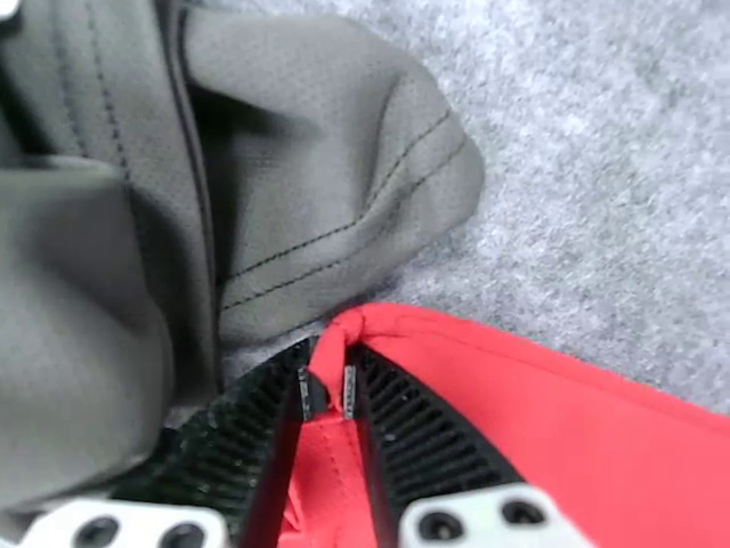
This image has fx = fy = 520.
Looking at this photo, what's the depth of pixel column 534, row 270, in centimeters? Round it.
12
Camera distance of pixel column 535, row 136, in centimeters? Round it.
11
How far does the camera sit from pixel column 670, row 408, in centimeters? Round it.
12
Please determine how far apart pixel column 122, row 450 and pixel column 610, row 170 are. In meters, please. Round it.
0.11
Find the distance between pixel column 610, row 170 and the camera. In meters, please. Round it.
0.11
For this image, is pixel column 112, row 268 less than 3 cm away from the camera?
No.
